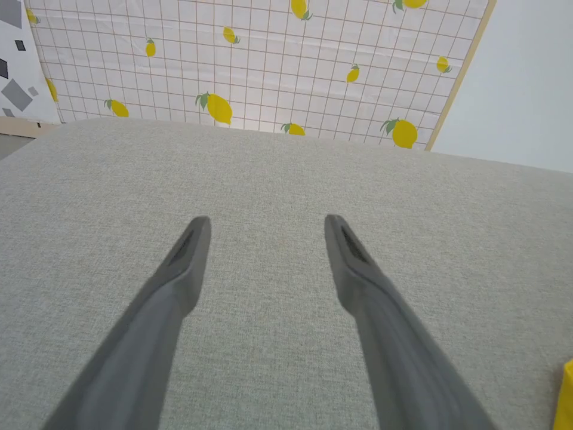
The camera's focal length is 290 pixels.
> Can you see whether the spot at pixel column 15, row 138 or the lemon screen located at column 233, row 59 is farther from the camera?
the spot at pixel column 15, row 138
